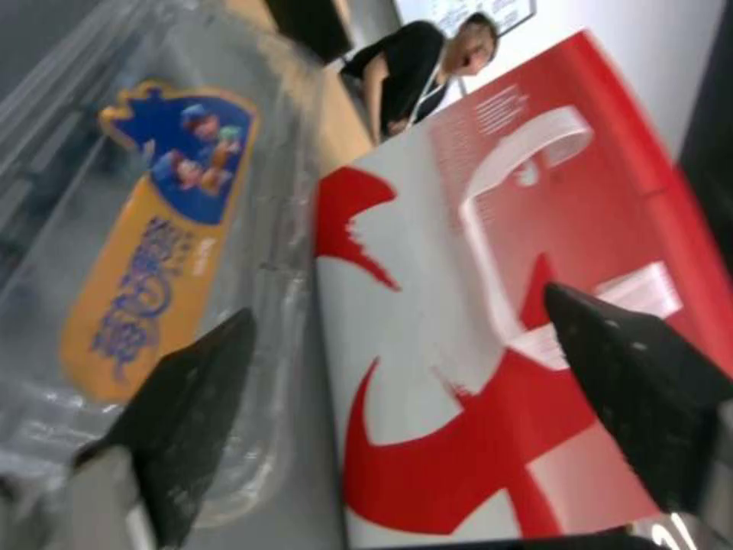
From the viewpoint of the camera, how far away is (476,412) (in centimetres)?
26.2

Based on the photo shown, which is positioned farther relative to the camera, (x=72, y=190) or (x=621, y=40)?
(x=621, y=40)

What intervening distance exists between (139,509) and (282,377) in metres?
0.210

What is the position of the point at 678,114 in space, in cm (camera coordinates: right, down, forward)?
(265.4, -108.6, 314.2)

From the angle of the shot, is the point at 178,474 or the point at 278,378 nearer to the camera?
the point at 178,474

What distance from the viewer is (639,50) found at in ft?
9.255

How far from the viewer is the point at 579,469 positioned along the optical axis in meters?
0.233

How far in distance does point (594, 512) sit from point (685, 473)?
19.1 cm

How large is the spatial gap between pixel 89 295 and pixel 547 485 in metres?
0.267

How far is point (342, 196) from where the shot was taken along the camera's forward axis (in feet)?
1.178

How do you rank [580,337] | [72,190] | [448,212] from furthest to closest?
[448,212] → [72,190] → [580,337]

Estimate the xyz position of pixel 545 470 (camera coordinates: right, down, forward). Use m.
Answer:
(0.116, 0.091, 0.240)

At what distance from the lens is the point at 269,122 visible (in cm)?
35.7

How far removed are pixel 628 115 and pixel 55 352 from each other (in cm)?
33.6

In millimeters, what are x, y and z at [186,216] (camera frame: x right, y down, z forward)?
(-109, -30, 224)

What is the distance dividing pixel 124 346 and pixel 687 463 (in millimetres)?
199

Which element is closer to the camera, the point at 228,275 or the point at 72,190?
the point at 72,190

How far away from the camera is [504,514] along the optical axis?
24.7cm

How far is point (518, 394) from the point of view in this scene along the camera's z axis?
251mm

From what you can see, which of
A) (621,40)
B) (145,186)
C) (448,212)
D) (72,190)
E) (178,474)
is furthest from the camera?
(621,40)

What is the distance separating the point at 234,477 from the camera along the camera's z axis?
8.24 inches

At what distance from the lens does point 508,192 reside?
27.2cm

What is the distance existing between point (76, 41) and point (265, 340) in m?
0.165
